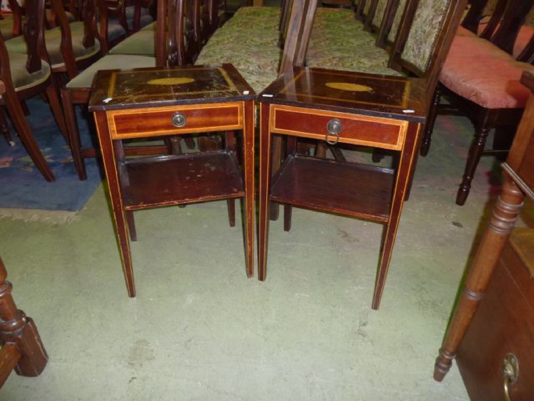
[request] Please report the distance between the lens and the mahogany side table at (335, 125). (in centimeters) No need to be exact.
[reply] approximately 142 cm
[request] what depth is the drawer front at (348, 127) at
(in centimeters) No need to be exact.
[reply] approximately 143 cm
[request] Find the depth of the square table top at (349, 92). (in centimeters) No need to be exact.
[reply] approximately 151 cm
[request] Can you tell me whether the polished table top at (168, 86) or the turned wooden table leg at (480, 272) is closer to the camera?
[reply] the turned wooden table leg
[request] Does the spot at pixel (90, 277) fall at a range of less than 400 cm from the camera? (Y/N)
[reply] Y
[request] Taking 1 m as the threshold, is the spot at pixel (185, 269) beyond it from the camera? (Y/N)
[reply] Y
